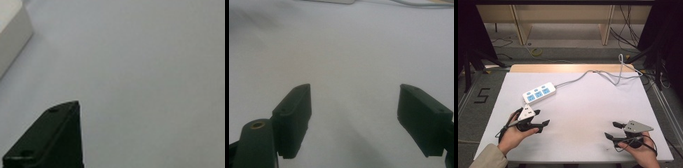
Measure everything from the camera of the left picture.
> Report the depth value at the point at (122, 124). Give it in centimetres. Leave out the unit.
19.8
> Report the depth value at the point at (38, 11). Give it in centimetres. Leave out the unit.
29.5
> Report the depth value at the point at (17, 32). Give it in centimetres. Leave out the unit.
24.4
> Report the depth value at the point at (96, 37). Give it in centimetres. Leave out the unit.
26.1
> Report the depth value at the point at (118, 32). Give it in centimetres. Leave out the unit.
26.4
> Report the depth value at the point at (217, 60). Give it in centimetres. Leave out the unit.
23.0
